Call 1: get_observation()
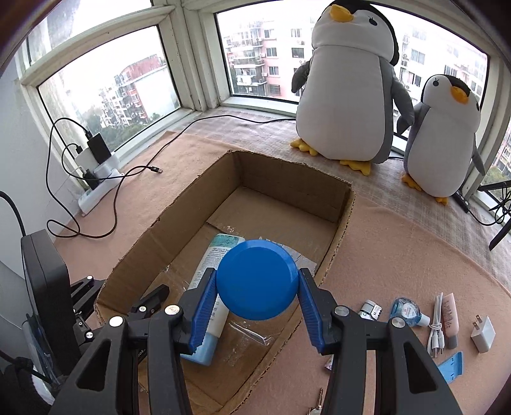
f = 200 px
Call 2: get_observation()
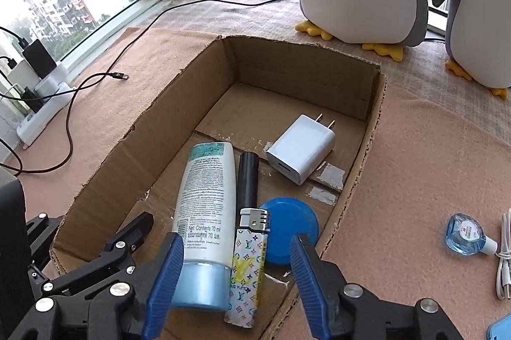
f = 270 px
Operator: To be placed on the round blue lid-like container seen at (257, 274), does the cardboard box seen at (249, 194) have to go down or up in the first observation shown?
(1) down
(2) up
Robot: 1
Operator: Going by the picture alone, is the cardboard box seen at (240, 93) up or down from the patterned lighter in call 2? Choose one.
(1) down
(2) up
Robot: 2
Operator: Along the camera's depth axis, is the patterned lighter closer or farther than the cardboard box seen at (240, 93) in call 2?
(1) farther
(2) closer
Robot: 2
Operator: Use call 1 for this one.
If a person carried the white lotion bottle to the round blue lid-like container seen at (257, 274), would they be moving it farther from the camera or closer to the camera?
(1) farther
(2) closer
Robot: 2
